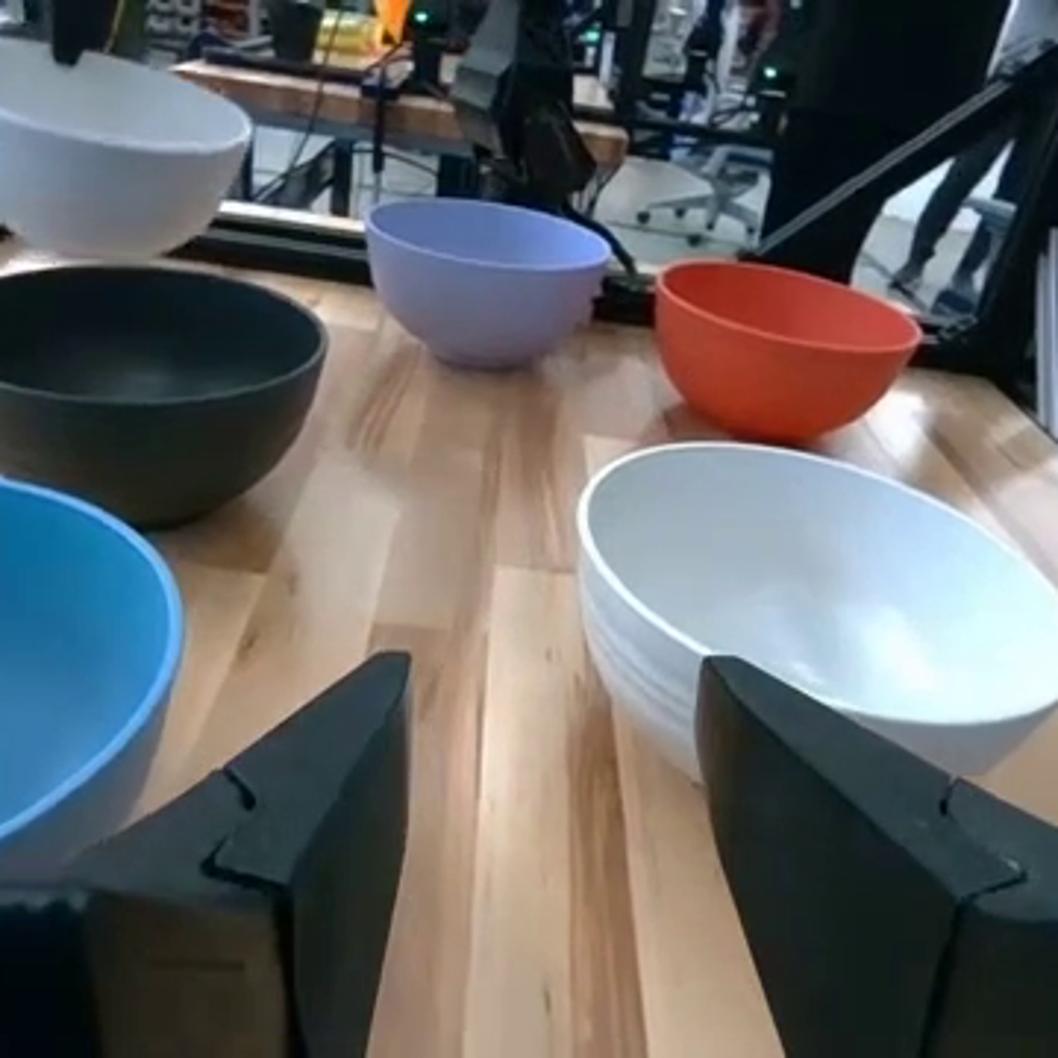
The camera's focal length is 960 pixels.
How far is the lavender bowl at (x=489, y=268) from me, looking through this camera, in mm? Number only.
505
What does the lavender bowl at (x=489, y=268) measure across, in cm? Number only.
12.7
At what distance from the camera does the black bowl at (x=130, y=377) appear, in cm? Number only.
42.4
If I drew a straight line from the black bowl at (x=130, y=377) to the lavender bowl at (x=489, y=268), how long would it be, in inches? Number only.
7.6
